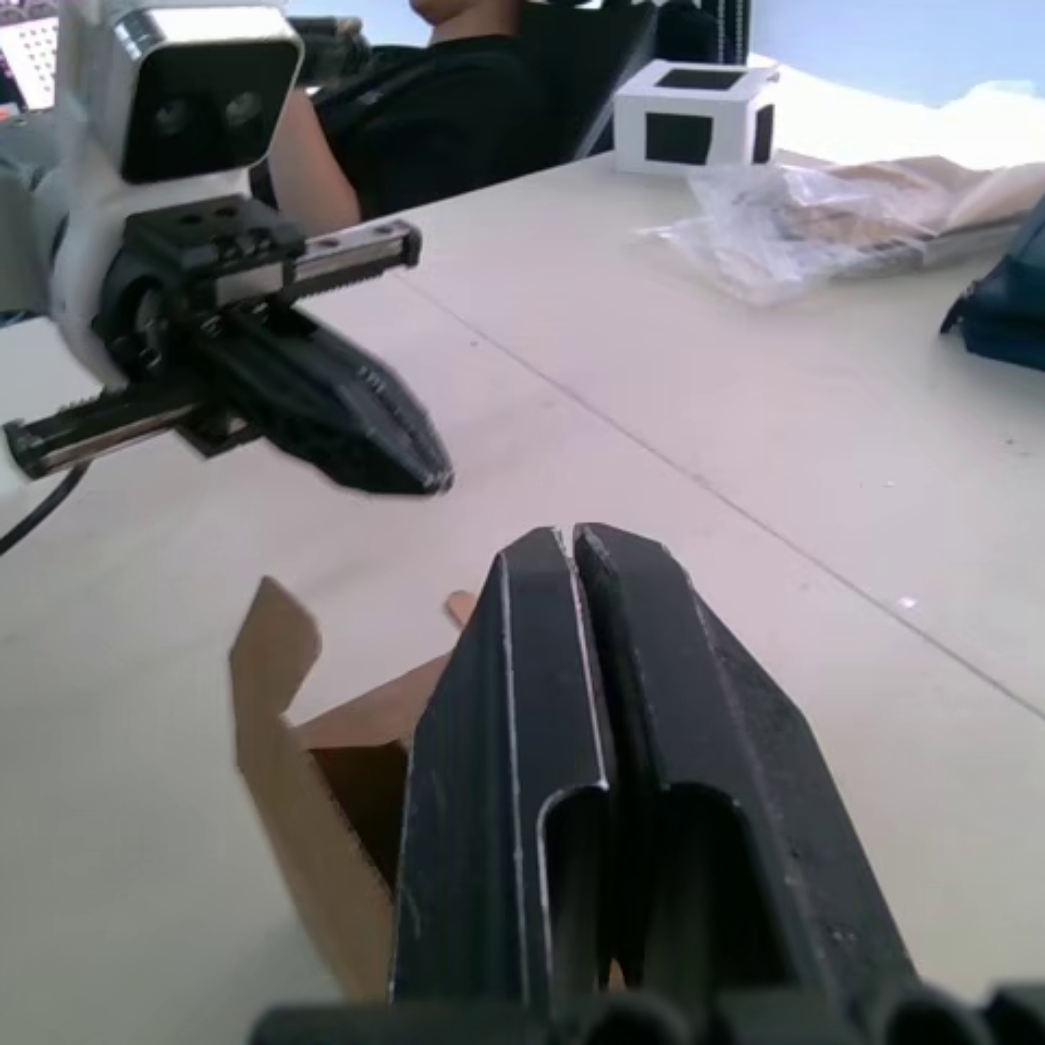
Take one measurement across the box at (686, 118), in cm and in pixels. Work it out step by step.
Real size ≈ 11.9 cm
Opposite edges: (614, 114), (774, 124)
Size in the image = sqrt((774 - 614)^2 + (124 - 114)^2) = 160 px
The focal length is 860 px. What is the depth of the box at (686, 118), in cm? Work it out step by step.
Distance from the camera = focal length * real size / size in the image = 860 * 11.9 / 160 = 64.0 cm
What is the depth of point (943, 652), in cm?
28.4
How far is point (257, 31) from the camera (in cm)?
19.5
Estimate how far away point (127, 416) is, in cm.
20.6
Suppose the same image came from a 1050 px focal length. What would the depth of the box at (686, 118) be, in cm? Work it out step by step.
Distance from the camera = focal length * real size / size in the image = 1050 * 11.9 / 160 = 78.1 cm
